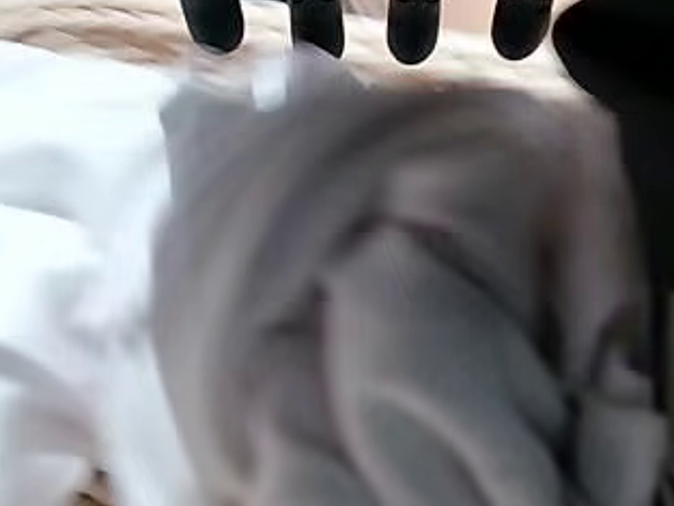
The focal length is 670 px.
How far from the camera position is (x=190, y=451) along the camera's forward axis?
9.7 centimetres

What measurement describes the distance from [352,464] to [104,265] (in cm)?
8.1

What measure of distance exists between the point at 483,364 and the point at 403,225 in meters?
0.021

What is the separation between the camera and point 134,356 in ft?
0.394

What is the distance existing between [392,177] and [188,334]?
0.037 meters

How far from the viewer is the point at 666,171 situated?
60 mm

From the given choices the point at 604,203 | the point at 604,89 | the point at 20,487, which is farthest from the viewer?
the point at 20,487

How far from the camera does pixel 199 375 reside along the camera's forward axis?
94 millimetres

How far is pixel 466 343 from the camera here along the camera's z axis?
0.080 metres

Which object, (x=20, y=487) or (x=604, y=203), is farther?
(x=20, y=487)

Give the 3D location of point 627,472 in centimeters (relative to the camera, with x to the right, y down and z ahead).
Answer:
(3.2, 2.4, 7.5)

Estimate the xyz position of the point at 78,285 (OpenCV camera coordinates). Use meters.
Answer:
(-0.054, 0.007, 0.141)

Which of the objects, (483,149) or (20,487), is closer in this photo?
(483,149)

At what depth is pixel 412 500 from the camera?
0.253ft

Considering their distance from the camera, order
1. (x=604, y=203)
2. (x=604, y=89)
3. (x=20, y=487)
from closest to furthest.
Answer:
(x=604, y=89), (x=604, y=203), (x=20, y=487)

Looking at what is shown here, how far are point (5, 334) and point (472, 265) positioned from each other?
0.102 metres

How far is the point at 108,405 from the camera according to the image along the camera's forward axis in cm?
12.4

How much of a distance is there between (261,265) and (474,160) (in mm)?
33

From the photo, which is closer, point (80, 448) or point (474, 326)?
point (474, 326)

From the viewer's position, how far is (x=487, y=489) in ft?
0.250

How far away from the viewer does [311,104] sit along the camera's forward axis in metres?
0.103

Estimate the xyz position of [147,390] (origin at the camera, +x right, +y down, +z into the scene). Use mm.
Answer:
(-33, 24, 116)
